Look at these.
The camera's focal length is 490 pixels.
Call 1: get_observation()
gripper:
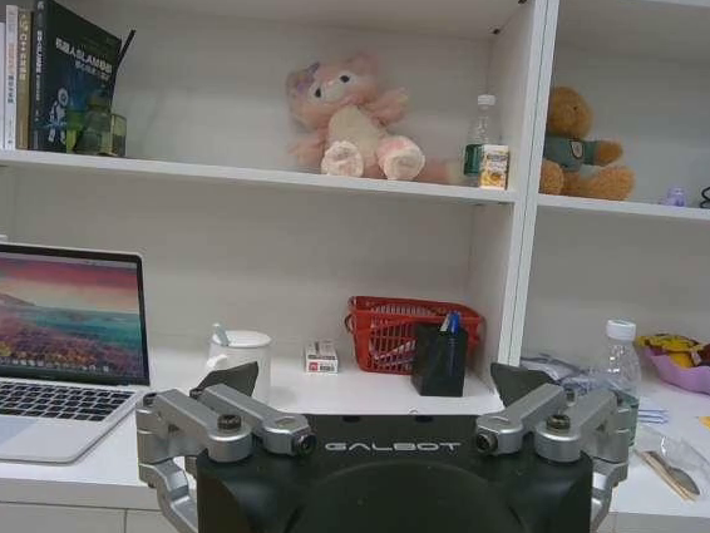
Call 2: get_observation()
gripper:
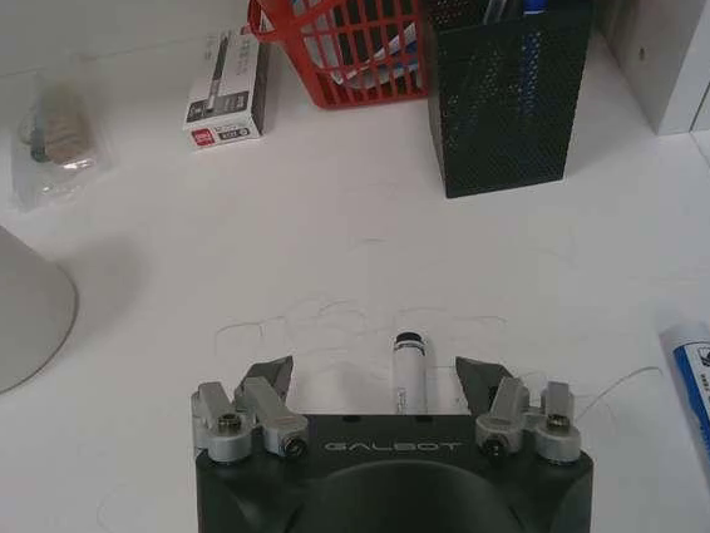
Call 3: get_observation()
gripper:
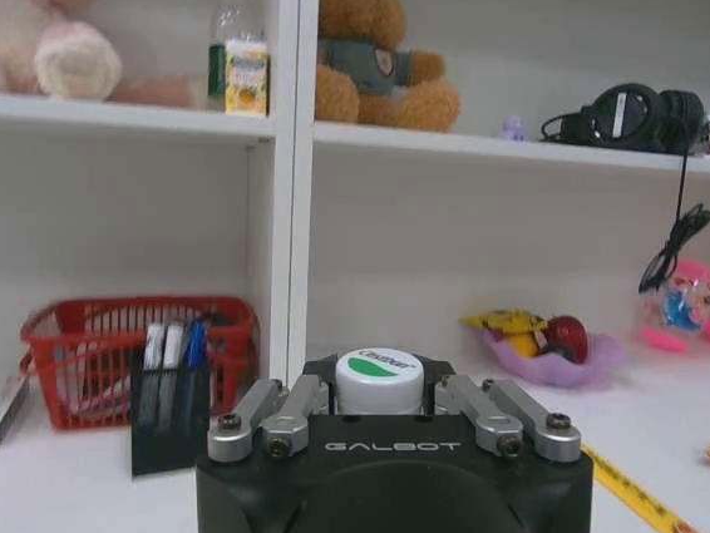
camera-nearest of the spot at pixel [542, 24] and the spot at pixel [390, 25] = The spot at pixel [390, 25]
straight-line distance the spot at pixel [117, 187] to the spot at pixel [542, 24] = 72.7 cm
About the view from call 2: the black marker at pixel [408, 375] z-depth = 23.7 cm
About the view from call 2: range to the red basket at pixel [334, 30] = 31.3 cm
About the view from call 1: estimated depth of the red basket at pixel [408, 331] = 88.5 cm
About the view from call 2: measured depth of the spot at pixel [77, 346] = 30.0 cm
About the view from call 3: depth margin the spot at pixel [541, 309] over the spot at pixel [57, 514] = 50.7 cm
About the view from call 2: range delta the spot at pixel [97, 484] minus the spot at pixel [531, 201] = -4.9 cm
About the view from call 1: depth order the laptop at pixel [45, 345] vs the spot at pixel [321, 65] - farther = The spot at pixel [321, 65]
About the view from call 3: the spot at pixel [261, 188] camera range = 58.1 cm
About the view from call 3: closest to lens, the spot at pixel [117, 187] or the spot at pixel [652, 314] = The spot at pixel [117, 187]
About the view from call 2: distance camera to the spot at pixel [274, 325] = 28.0 cm
